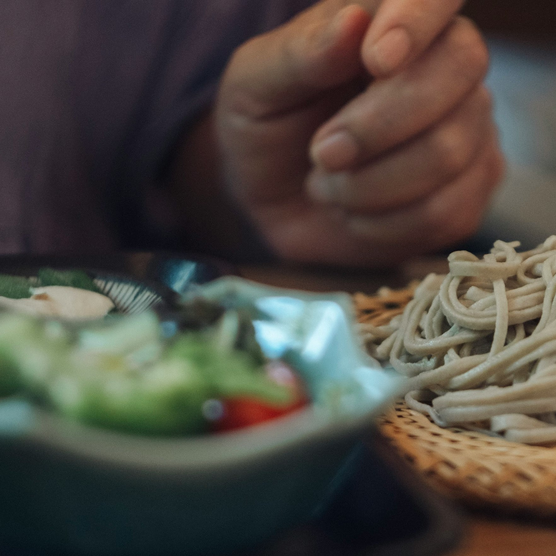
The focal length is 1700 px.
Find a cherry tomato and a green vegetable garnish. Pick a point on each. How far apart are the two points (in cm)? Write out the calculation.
Cherry tomato: pixel (251, 412), depth: about 49.4 cm
Green vegetable garnish: pixel (109, 367), depth: about 49.4 cm
Difference across the image: about 4.3 cm
Depth difference = 49.4 - 49.4 = 0.0 cm
Total distance = sqrt(difference across the image^2 + depth difference^2) = sqrt(4.3^2 + 0.0^2) = 4.3 cm
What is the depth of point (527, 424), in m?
0.64
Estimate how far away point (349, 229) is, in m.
0.93
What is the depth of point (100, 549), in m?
0.49
